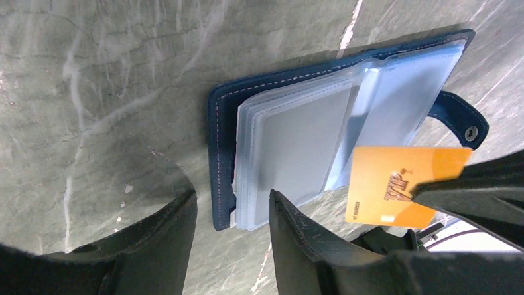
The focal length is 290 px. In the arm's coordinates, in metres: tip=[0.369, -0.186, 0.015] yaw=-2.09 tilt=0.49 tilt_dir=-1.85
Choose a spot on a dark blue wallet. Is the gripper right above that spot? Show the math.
Dark blue wallet: at (452, 111)
Spot straight below the gripper: (228, 192)
Error right in the picture ≈ 0.158 m
Error up in the picture ≈ 0.011 m
Picture right, in the arm's axes = (cos(yaw), sin(yaw)) = (cos(-2.09), sin(-2.09)) = (-0.496, -0.868)
Picture up, in the arm's axes = (-sin(yaw), cos(yaw)) = (0.868, -0.496)
Move = error right × picture right + error up × picture up = 0.158 × (-0.496, -0.868) + 0.011 × (0.868, -0.496) = (-0.069, -0.143) m
New position = tip + move = (0.369, -0.186) + (-0.069, -0.143) = (0.300, -0.329) m
Length of the move = √((-0.069)² + (-0.143)²) = 0.159 m
Lined up (within 0.02 m)? 0.159 ≥ 0.02, so no
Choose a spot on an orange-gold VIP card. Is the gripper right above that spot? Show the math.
Orange-gold VIP card: at (390, 169)
Spot straight below the gripper: (228, 192)
Error right in the picture ≈ 0.087 m
Error up in the picture ≈ 0.003 m
Picture right, in the arm's axes = (cos(yaw), sin(yaw)) = (cos(-2.09), sin(-2.09)) = (-0.496, -0.868)
Picture up, in the arm's axes = (-sin(yaw), cos(yaw)) = (0.868, -0.496)
Move = error right × picture right + error up × picture up = 0.087 × (-0.496, -0.868) + 0.003 × (0.868, -0.496) = (-0.041, -0.077) m
New position = tip + move = (0.369, -0.186) + (-0.041, -0.077) = (0.328, -0.263) m
Length of the move = √((-0.041)² + (-0.077)²) = 0.087 m
Lined up (within 0.02 m)? 0.087 ≥ 0.02, so no
